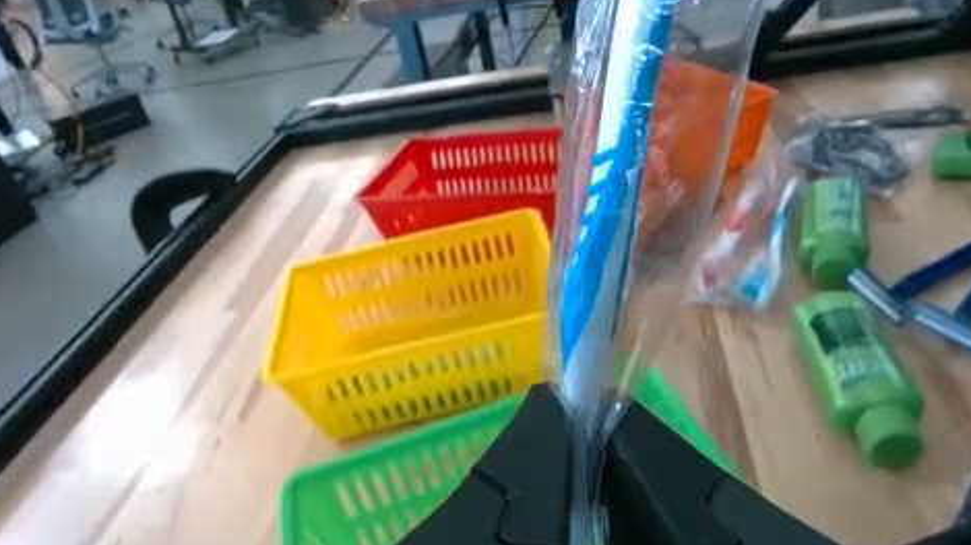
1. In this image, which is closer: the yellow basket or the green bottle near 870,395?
The green bottle
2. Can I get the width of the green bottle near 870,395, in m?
0.040 m
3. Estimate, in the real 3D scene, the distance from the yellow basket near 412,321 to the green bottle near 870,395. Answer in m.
0.267 m
